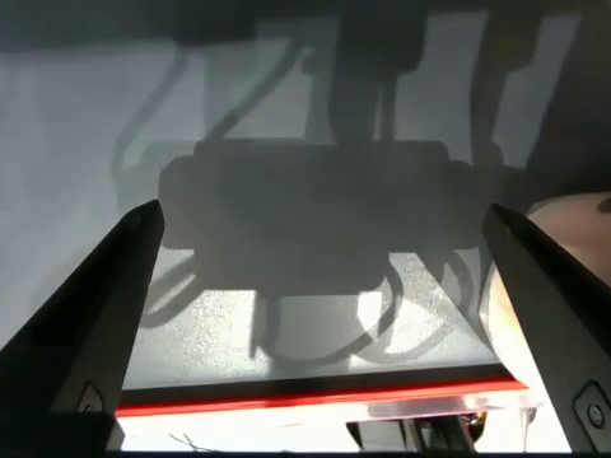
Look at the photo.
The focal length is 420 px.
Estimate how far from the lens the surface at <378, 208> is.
15.8 cm from the camera.
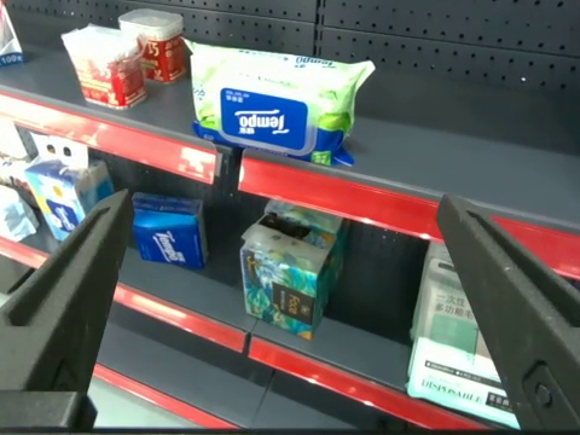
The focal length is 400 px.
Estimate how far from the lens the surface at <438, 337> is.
64.7 cm from the camera.
